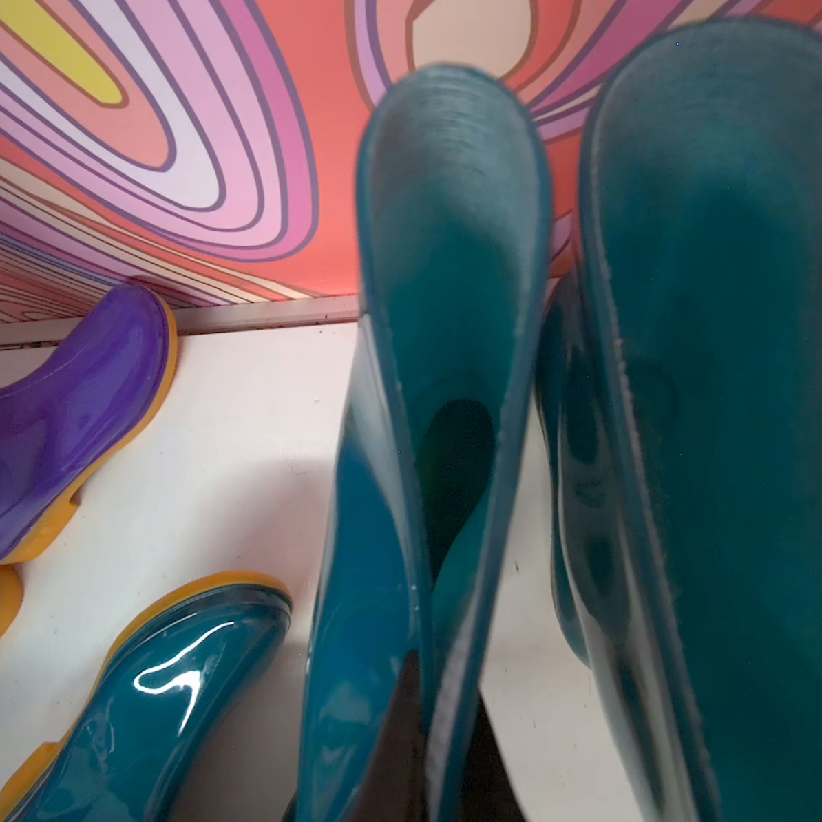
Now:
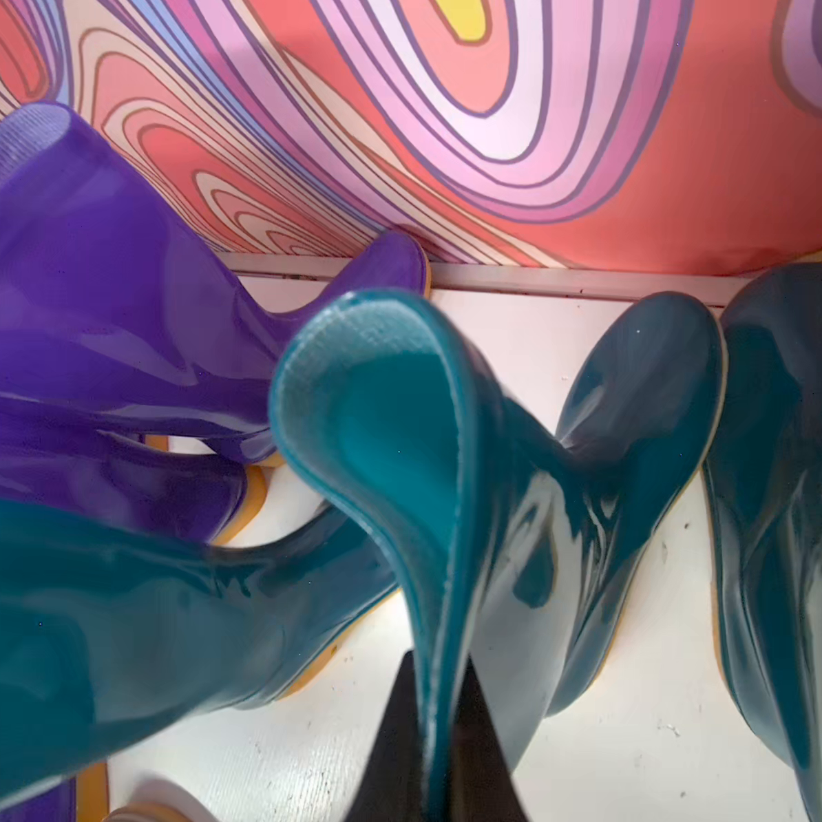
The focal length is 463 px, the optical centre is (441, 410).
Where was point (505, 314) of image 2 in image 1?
[263, 351]
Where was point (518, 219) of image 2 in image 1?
[246, 259]
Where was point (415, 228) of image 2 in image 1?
[150, 277]
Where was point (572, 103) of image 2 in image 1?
[238, 154]
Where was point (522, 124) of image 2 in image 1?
[203, 175]
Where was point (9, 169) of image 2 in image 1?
out of view
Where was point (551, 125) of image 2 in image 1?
[229, 174]
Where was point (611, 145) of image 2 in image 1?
[292, 187]
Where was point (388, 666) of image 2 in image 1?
hidden
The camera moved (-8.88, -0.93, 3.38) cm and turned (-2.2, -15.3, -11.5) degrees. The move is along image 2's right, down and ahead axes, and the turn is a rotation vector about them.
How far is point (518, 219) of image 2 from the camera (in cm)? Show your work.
Same point in image 1: (246, 259)
Lens distortion: small, but non-square pixels can throw off triangulation
Depth ≈ 36.3 cm
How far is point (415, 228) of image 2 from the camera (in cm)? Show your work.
Same point in image 1: (150, 277)
Lens distortion: small, but non-square pixels can throw off triangulation
Depth ≈ 41.3 cm
